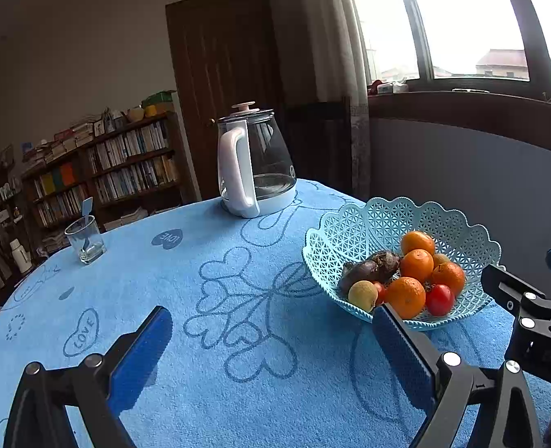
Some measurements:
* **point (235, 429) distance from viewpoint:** 5.3 inches
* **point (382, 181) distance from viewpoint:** 44.4 inches
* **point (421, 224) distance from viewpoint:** 11.6 inches
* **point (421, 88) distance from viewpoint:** 31.5 inches
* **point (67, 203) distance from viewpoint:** 64.7 inches
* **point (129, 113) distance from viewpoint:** 58.7 inches
